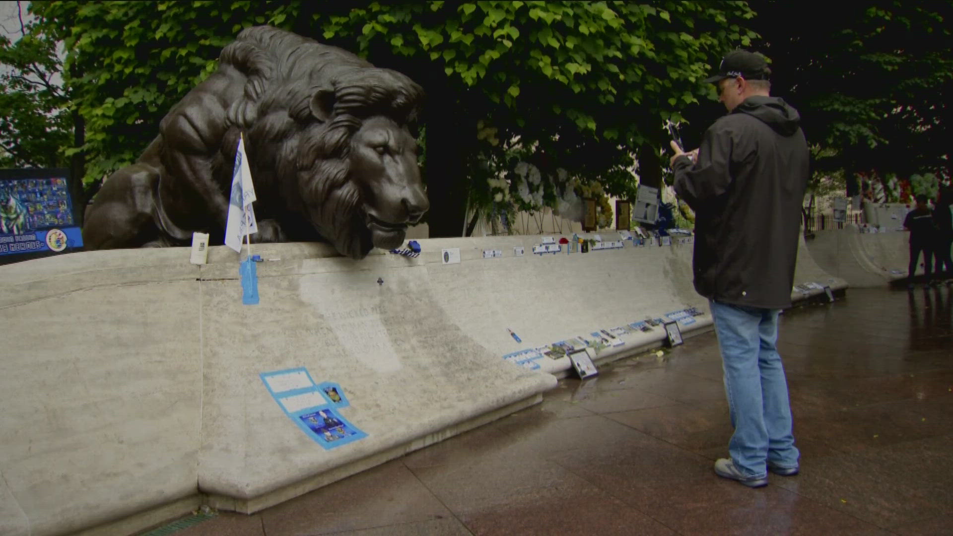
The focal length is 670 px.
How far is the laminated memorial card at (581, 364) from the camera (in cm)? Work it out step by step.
Opposite edges: (574, 350), (590, 377)
Real size ≈ 26.7 cm
Apparent size = √((590 − 574)² + (377 − 350)²) = 31 px
Depth = focal length × real size / apparent size = 670 × 26.7 / 31 = 577.1 cm
